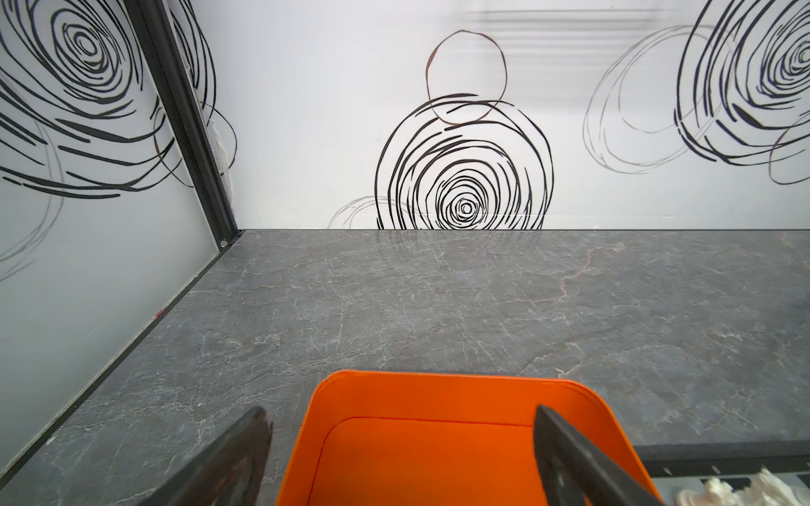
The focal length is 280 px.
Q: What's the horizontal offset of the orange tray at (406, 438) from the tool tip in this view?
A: Right: 0.4cm
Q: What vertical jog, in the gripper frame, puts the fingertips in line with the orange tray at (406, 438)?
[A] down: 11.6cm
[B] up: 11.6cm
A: A
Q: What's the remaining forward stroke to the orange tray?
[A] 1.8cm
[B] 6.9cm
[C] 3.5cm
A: B
